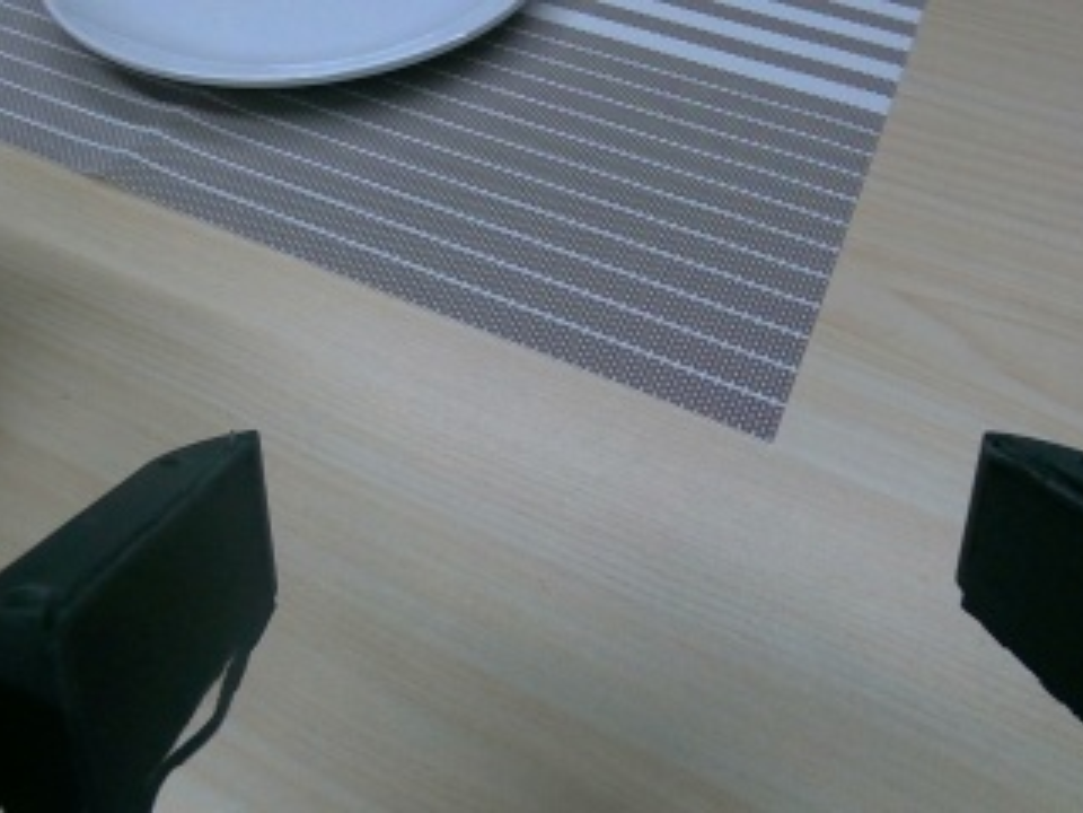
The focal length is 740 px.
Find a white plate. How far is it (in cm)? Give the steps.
Position in the image: (238, 42)
Endpoints: (82, 44), (465, 44)
Size in the image = 465 - 82 = 383 px
Physical size ≈ 13.0 cm
Depth = focal length * physical size / size in the image = 740 * 13.0 / 383 = 25.1 cm
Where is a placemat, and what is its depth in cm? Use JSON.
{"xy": [583, 184], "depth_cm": 24.2}
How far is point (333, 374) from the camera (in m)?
0.200
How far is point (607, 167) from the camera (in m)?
0.247
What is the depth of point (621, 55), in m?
0.282
